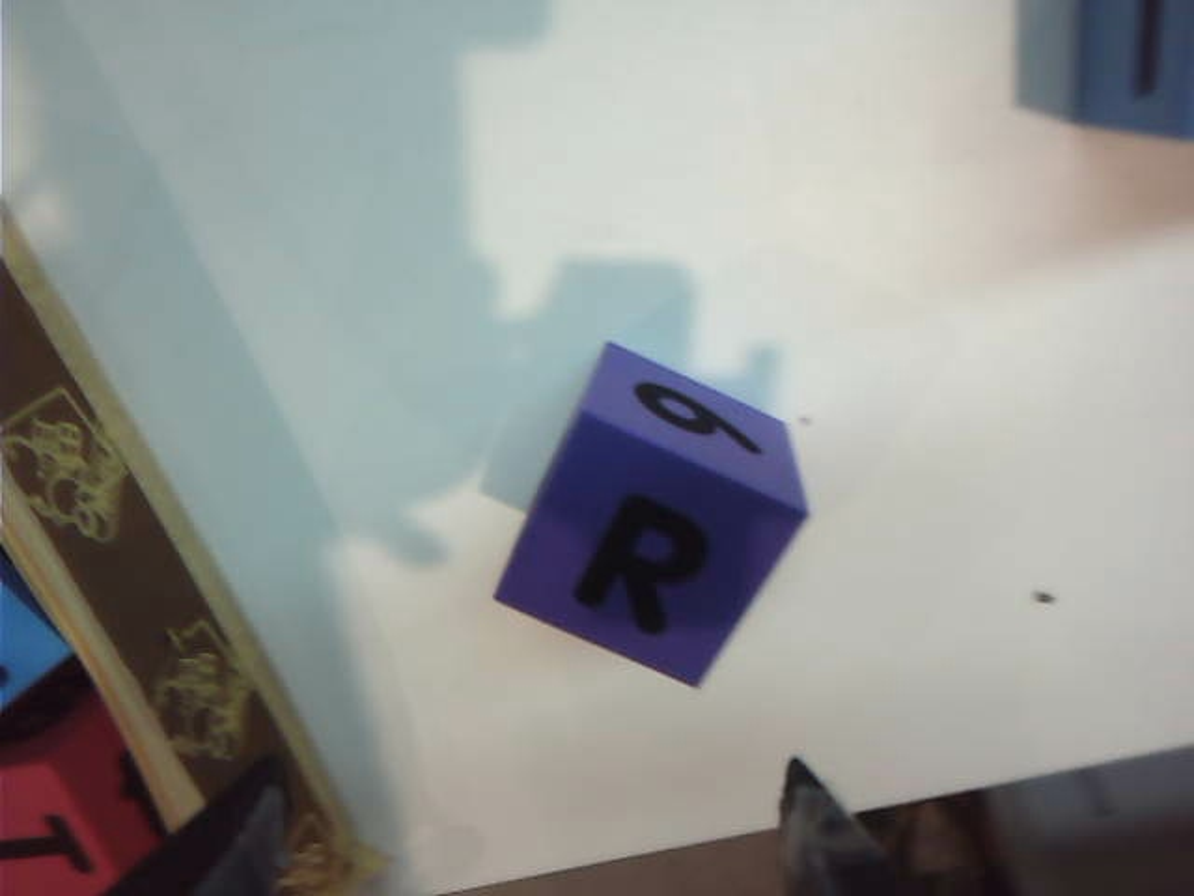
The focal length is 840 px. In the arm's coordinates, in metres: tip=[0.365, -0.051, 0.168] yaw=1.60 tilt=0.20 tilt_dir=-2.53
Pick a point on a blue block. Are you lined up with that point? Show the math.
Blue block: pixel (30, 644)
Going straight down, the gripper lands at: (613, 501)
Gap right in the picture ≈ -0.143 m
Gap up in the picture ≈ -0.050 m
Picture right, in the arm's axes = (cos(yaw), sin(yaw)) = (cos(1.60), sin(1.60)) = (-0.029, 1.000)
Picture up, in the arm's axes = (-sin(yaw), cos(yaw)) = (-1.000, -0.029)
Move = gap right * picture right + gap up * picture up = -0.143 * (-0.029, 1.000) + (-0.050) * (-1.000, -0.029) = (0.054, -0.142) m
Target = tip + move = (0.365, -0.051) + (0.054, -0.142) = (0.419, -0.193) m
Distance to move = sqrt(0.054^2 + (-0.142)^2) = 0.152 m
Lined up (within 0.02 m)? 0.152 >= 0.02, so no
